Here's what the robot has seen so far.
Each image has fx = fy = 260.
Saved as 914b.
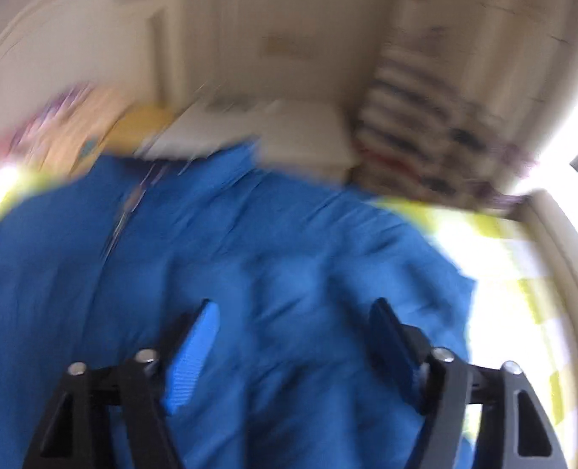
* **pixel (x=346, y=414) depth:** 9.0cm.
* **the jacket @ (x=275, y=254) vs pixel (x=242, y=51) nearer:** The jacket @ (x=275, y=254).
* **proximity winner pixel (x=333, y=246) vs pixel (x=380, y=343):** Pixel (x=380, y=343).
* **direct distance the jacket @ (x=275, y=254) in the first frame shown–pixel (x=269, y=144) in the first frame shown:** 48.1cm.
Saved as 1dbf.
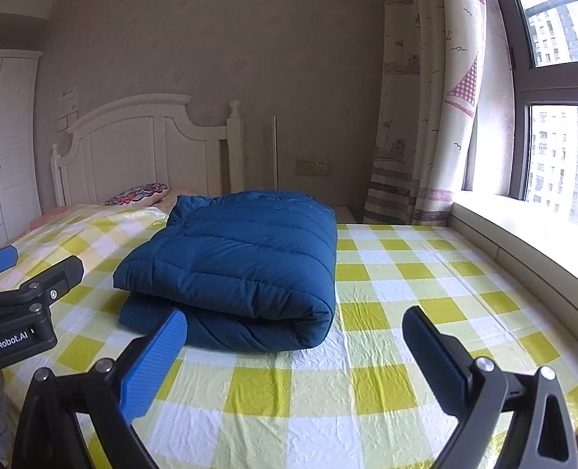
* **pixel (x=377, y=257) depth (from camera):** 45.2cm.
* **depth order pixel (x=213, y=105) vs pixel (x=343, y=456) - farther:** Pixel (x=213, y=105).
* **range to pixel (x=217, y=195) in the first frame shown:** 18.3cm.
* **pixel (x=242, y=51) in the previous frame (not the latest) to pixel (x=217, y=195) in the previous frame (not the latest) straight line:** 74.6cm.
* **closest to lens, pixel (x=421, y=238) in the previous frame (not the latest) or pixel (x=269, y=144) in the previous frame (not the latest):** Pixel (x=421, y=238) in the previous frame (not the latest).
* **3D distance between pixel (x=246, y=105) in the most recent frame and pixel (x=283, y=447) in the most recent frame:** 129.8cm.
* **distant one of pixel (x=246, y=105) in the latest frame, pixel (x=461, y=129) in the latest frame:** Pixel (x=246, y=105) in the latest frame.
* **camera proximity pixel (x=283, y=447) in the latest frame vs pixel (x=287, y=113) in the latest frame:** Pixel (x=283, y=447) in the latest frame.
